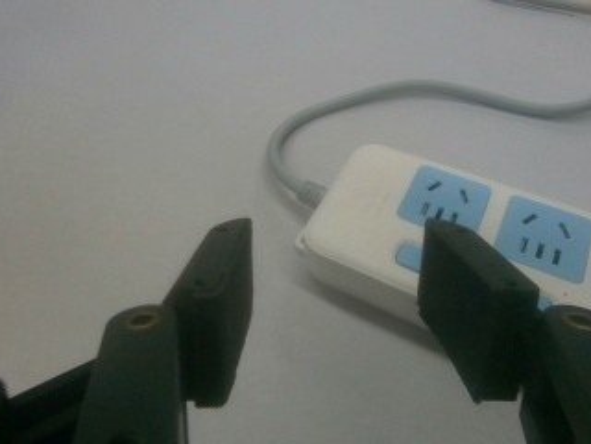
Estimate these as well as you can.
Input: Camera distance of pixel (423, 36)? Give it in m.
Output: 0.299
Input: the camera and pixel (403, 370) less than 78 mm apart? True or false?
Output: False.
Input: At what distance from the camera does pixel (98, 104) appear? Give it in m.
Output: 0.284
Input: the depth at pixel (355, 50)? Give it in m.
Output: 0.295
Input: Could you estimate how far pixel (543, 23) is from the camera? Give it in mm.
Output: 297
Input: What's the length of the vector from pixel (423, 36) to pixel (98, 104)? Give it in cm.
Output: 24.2
